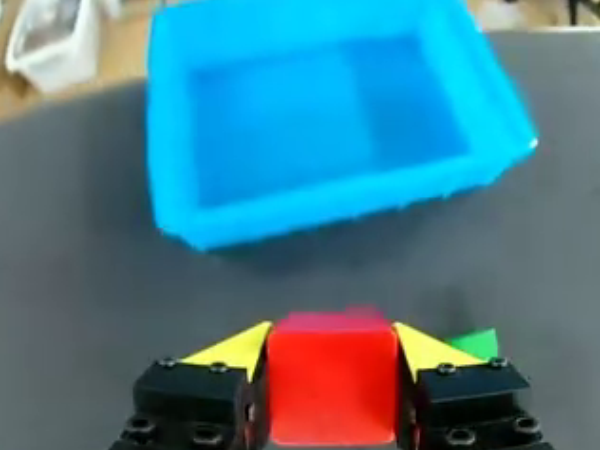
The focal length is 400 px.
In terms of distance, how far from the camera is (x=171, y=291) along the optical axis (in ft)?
0.860

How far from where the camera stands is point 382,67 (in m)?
0.309

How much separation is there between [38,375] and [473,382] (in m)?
0.295

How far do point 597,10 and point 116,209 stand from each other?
1742 mm

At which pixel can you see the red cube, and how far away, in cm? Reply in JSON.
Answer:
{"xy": [333, 376], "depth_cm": 10.0}

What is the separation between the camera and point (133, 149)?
0.295 meters

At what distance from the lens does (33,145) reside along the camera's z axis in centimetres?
29.6

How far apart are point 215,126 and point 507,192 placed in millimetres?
232

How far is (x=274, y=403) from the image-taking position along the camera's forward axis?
10.0 centimetres

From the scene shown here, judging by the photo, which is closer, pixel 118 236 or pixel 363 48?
pixel 118 236

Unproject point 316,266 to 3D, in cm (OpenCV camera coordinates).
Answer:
(1.1, 2.8, 26.7)

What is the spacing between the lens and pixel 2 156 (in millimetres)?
291

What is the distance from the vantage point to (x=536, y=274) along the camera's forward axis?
26.1cm

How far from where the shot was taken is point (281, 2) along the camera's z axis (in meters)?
0.263

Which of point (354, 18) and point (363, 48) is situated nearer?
point (354, 18)

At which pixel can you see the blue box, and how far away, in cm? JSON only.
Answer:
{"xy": [325, 101], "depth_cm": 30.1}

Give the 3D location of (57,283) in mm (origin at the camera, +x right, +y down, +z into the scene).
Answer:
(-182, 49, 260)

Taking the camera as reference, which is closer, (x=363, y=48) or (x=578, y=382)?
(x=578, y=382)

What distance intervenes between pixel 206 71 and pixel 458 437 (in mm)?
314
